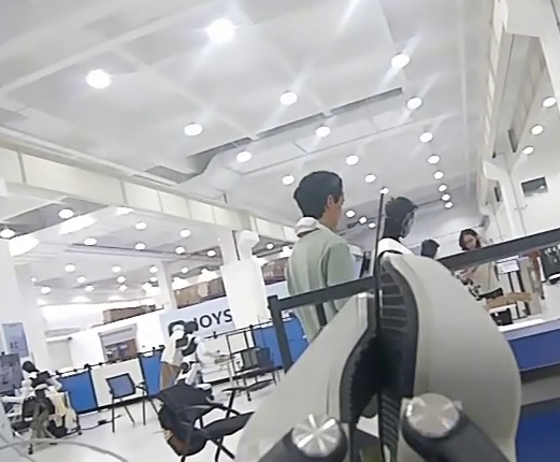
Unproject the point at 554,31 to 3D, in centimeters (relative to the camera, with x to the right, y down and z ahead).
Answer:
(234.2, -170.7, 422.2)

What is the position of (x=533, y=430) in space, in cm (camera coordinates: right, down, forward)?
(76.2, 59.3, 137.0)

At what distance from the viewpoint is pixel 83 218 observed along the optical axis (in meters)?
5.842

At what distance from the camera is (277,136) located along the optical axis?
598.2 centimetres

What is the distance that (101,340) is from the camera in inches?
219.54

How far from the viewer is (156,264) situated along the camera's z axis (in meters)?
6.079

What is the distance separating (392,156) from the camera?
6.339 meters

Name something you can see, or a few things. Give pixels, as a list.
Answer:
- thin black zip tie (377, 221)

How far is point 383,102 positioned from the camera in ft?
19.435

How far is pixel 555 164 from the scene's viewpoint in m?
5.361

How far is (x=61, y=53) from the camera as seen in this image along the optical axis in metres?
3.981
